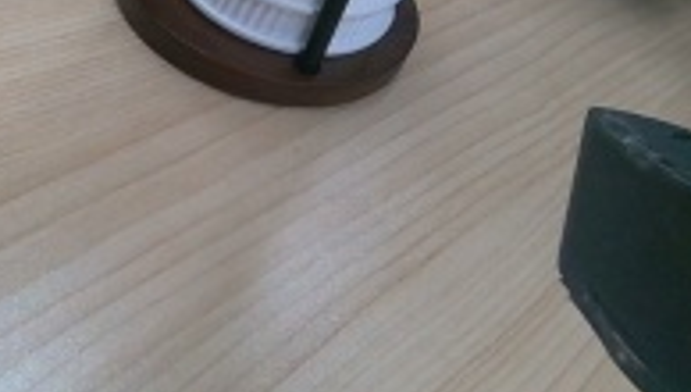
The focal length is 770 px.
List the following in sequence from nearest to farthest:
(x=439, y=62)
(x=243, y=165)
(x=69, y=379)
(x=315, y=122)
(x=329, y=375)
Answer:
(x=69, y=379) → (x=329, y=375) → (x=243, y=165) → (x=315, y=122) → (x=439, y=62)

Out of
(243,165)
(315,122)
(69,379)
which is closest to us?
(69,379)

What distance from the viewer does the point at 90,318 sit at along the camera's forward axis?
0.168 meters

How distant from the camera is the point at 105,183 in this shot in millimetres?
192

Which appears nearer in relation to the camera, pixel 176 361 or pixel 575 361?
pixel 176 361

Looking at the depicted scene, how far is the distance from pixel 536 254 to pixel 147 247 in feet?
0.374

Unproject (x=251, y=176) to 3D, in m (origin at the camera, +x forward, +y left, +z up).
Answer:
(0.213, 0.027, 0.005)

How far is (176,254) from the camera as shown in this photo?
0.615 ft

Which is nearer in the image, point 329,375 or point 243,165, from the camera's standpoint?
point 329,375

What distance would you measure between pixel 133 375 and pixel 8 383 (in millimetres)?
26

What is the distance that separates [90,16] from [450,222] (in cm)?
12.6

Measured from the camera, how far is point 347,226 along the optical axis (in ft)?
0.707

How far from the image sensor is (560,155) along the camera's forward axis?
0.272 m

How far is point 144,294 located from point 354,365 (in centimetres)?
5.3

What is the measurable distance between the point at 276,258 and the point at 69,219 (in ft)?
0.175

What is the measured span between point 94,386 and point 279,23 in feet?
0.392

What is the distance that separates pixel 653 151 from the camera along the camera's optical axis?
0.093m

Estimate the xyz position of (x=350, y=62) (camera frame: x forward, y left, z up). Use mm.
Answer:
(244, -1, 42)

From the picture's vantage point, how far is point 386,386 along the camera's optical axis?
7.41 inches

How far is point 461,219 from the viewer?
23.4cm

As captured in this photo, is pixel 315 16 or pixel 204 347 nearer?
pixel 204 347

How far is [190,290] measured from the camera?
0.183 meters

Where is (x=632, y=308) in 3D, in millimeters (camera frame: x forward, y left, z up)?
(97, -32, -13)
